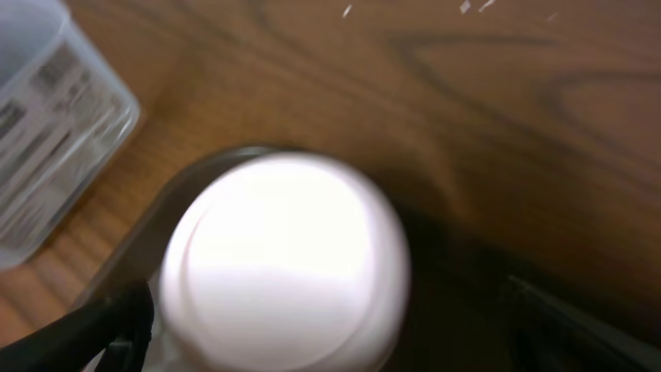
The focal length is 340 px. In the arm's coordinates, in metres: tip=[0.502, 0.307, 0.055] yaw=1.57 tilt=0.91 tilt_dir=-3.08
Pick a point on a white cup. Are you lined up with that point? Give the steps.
White cup: at (279, 257)
Spot straight below the gripper: (326, 307)
Offset right in the image ≈ -0.009 m
Offset up in the image ≈ 0.008 m
Image right, in the arm's axes = (cos(yaw), sin(yaw)) = (cos(1.57), sin(1.57)) = (0.001, 1.000)
Image up, in the arm's axes = (-sin(yaw), cos(yaw)) = (-1.000, 0.001)
Move = offset right * image right + offset up * image up = -0.009 * (0.001, 1.000) + 0.008 * (-1.000, 0.001) = (-0.008, -0.009) m
Target = tip + move = (0.502, 0.307) + (-0.008, -0.009) = (0.494, 0.298) m
Distance to move = sqrt((-0.008)^2 + (-0.009)^2) = 0.012 m
Lined up (within 0.02 m)? 0.012 < 0.02, so yes
